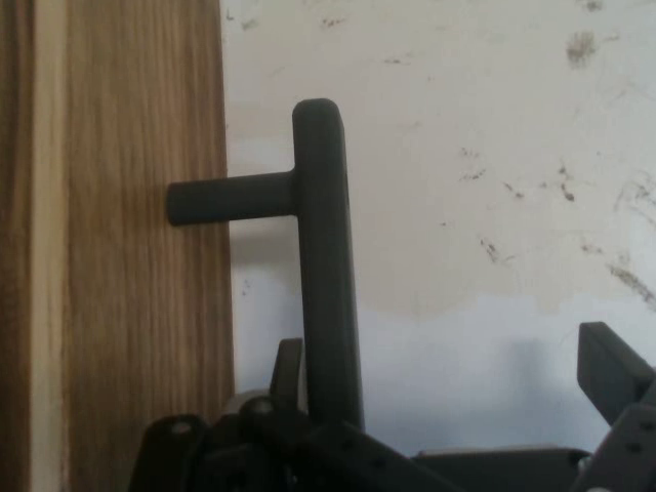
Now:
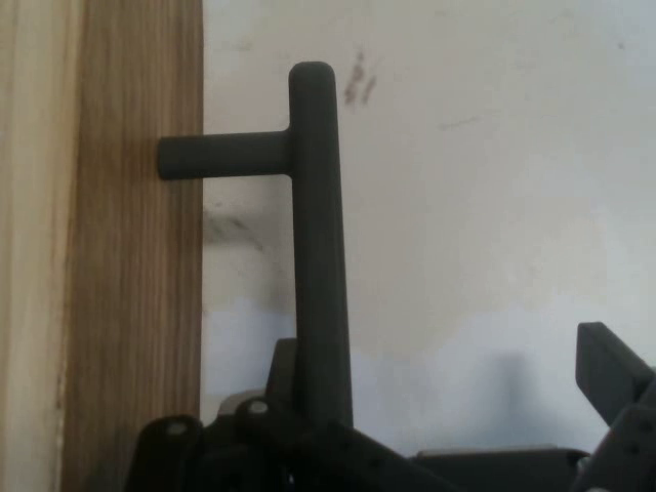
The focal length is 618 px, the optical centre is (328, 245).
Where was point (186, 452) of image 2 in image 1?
on the gripper
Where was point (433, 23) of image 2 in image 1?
out of view
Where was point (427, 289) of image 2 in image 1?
out of view
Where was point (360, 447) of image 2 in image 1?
on the gripper
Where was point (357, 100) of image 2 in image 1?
out of view
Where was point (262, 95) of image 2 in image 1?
out of view
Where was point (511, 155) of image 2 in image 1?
out of view
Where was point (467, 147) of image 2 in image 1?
out of view
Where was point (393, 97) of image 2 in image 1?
out of view
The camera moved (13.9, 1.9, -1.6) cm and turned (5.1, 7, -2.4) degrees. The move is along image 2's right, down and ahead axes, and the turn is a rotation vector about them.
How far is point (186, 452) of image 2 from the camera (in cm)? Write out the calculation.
In image 1: it moves with the camera, so can't triangulate
Depth by eye ≈ 11.1 cm
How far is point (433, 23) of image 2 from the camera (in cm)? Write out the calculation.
In image 1: out of view, so can't triangulate
Depth by eye ≈ 27.0 cm
